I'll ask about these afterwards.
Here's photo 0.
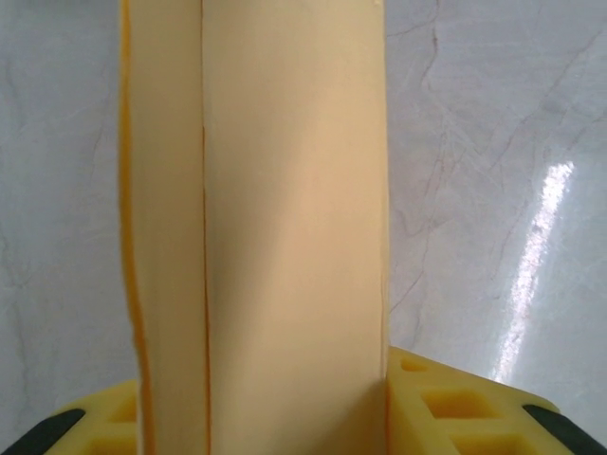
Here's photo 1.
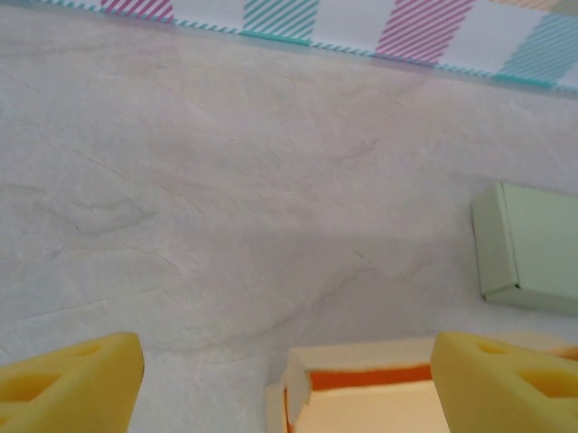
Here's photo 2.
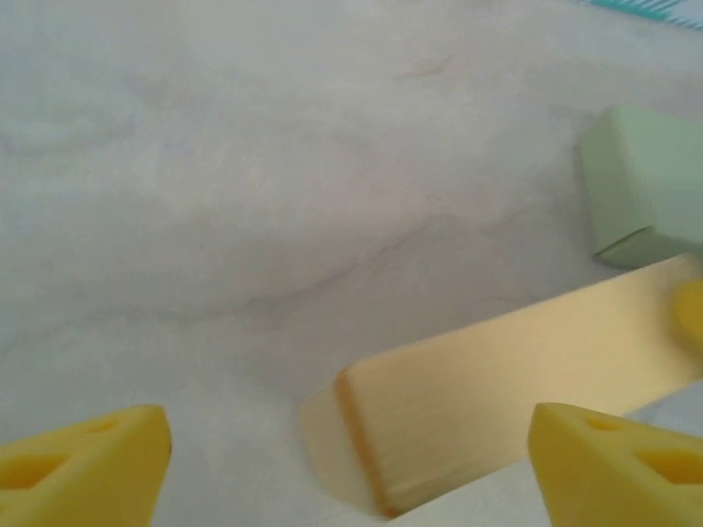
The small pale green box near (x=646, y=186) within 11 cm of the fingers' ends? no
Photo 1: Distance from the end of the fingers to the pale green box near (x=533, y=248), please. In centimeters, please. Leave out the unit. 30
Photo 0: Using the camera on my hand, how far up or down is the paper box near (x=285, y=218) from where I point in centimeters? up: 5
